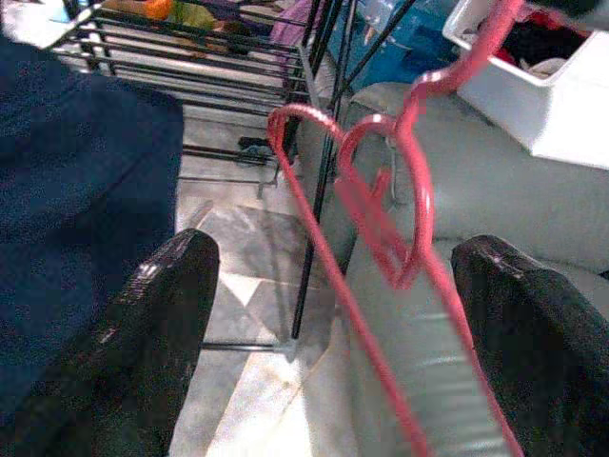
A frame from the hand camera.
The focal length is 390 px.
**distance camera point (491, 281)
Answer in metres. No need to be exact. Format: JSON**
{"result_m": 0.08}

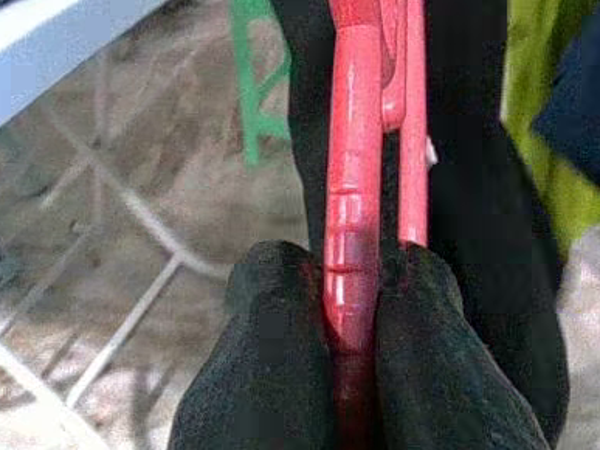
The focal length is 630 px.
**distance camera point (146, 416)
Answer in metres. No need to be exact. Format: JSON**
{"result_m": 1.02}

